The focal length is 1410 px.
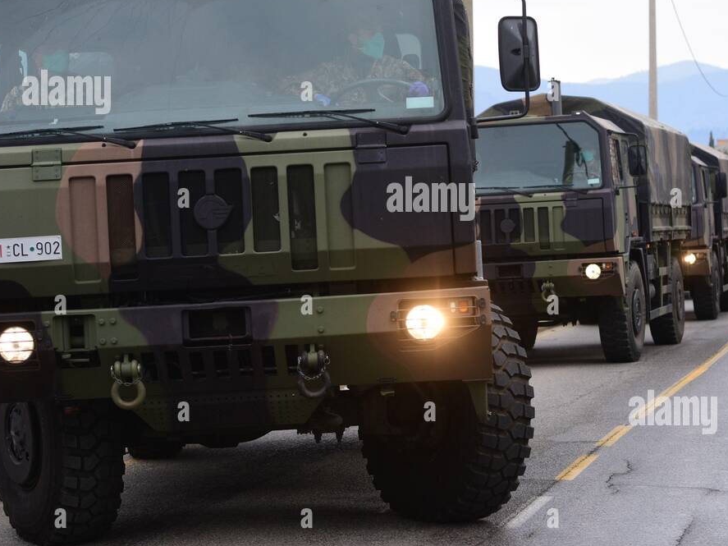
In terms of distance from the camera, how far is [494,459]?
22.8ft

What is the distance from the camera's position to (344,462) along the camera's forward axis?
31.1 ft

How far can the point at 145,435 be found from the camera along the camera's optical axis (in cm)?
717

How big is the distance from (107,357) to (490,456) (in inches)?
75.0

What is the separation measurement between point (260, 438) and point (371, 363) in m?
4.72

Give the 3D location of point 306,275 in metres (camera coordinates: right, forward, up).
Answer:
(-0.26, 6.54, -0.01)

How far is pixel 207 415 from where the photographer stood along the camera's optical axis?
6.59 metres

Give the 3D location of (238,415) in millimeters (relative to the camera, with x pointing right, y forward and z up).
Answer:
(-578, 6565, -655)

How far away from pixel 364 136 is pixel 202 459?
4345mm

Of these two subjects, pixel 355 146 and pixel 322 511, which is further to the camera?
pixel 322 511

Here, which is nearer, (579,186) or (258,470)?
(258,470)

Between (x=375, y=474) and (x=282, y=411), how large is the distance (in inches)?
45.0

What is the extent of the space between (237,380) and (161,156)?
1089mm

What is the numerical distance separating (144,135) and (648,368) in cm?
1030

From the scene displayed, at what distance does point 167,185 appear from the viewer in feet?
21.5

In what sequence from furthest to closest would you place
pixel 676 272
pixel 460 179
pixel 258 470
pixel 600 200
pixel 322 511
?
pixel 676 272
pixel 600 200
pixel 258 470
pixel 322 511
pixel 460 179

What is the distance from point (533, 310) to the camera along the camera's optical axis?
627 inches

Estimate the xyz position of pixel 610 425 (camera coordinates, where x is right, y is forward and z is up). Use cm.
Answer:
(193, 1101, -120)

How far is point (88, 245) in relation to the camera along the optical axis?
6.58 m

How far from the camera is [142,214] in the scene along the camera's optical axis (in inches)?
259

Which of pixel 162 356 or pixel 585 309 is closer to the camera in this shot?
pixel 162 356

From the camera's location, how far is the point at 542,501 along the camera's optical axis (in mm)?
7871

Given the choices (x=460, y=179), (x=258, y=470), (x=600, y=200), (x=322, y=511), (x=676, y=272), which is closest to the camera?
(x=460, y=179)
